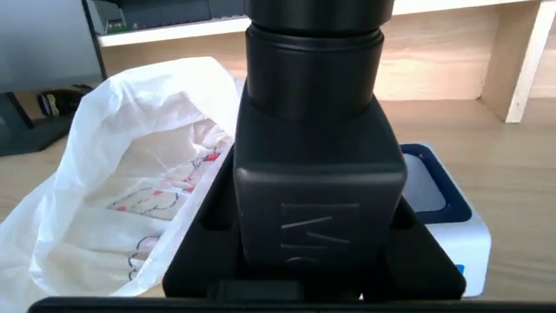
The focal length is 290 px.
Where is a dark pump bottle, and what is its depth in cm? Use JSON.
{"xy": [321, 172], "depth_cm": 5.5}
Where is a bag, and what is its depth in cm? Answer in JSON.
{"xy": [93, 231], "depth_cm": 30.9}
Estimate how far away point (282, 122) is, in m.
0.07
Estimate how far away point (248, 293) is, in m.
0.06
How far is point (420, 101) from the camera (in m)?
0.53
